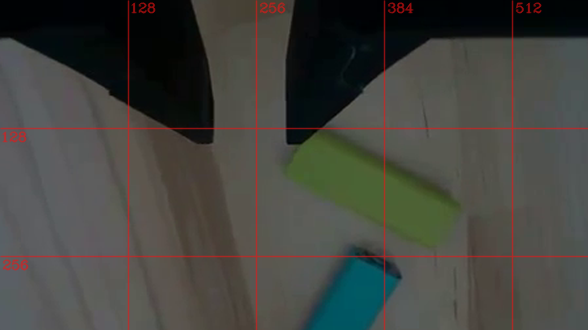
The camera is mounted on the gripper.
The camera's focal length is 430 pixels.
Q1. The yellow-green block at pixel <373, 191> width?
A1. That'd be about 2.5 cm.

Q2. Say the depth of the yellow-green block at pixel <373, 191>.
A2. Approximately 18.2 cm.

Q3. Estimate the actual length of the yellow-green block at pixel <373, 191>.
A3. I make the yellow-green block at pixel <373, 191> about 7.6 cm.

